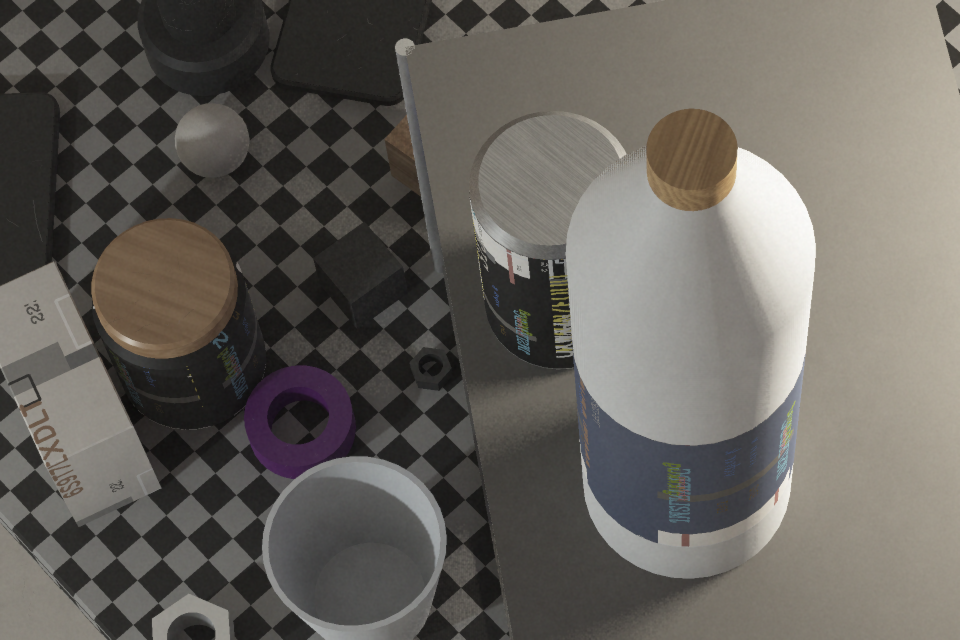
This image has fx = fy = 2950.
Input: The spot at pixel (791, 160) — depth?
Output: 1.31 m
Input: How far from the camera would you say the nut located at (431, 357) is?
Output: 1.54 m
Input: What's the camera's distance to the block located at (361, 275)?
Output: 1.53 m
